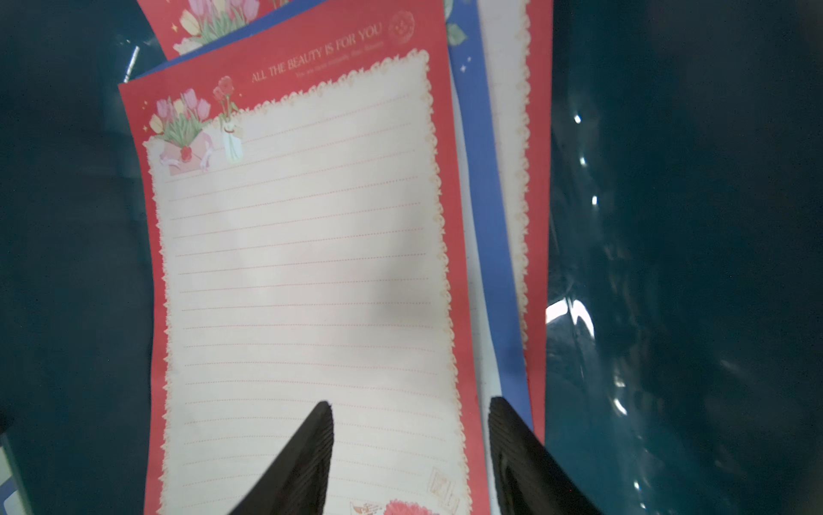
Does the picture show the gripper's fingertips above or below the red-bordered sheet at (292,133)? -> below
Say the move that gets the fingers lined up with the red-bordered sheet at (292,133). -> 2.0 in left, 3.0 in up
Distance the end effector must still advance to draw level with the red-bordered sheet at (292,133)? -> approximately 2.6 in
